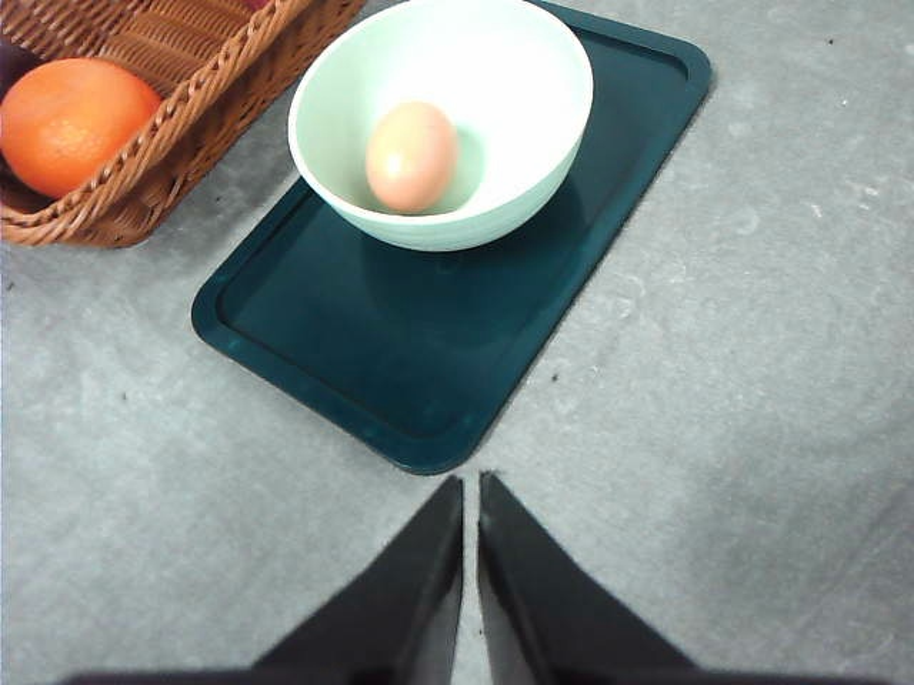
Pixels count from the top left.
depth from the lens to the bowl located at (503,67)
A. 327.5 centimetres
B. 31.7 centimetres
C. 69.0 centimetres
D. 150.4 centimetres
B
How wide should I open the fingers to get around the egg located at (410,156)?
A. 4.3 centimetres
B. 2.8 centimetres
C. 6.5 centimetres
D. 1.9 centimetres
A
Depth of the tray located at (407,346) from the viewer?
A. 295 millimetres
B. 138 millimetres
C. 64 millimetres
A
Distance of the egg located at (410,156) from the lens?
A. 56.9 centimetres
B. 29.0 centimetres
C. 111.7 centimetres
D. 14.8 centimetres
B
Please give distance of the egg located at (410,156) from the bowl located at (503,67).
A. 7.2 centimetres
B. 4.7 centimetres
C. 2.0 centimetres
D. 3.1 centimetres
A
